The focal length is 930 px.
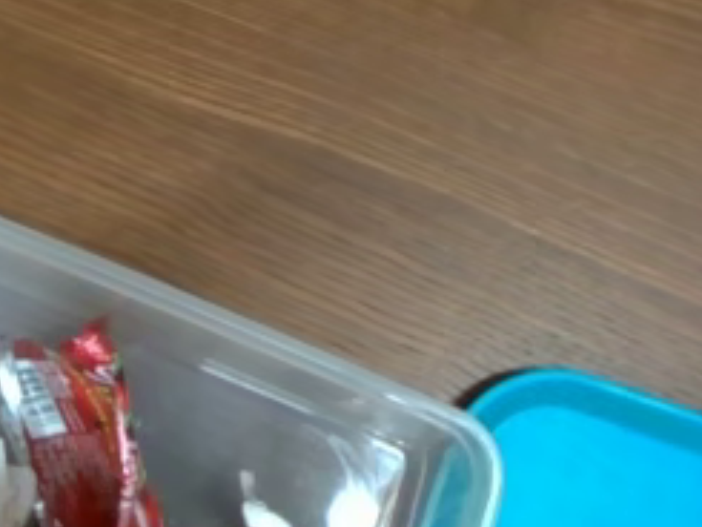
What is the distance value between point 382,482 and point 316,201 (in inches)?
4.92

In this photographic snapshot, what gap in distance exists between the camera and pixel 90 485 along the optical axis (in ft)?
1.154

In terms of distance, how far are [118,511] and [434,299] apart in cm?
16.2

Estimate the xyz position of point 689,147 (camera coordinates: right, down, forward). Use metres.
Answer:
(0.155, -0.054, 0.444)

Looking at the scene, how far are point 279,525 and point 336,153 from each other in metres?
0.170

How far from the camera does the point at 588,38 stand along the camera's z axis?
451 mm

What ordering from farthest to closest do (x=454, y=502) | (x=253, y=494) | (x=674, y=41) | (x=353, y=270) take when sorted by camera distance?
(x=674, y=41) → (x=353, y=270) → (x=253, y=494) → (x=454, y=502)

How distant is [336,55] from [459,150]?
0.239 ft

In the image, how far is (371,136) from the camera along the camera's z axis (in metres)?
0.431

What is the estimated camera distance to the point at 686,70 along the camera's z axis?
45.2 cm

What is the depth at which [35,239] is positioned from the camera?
310 millimetres

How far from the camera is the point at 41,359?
0.349m

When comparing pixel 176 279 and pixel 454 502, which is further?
pixel 176 279

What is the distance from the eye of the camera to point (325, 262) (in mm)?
416

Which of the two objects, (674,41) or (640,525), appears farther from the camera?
(674,41)

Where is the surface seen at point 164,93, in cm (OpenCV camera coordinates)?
(-8.7, -8.0, 42.5)

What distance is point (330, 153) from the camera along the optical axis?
0.427m

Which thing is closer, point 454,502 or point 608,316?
point 454,502

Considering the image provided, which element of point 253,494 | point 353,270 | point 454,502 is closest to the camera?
point 454,502

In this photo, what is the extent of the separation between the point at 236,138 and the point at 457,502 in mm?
195

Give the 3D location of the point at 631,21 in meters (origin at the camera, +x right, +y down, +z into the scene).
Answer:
(0.134, -0.117, 0.455)

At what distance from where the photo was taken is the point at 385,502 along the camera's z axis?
39.4 cm

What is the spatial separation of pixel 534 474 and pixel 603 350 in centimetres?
6.2
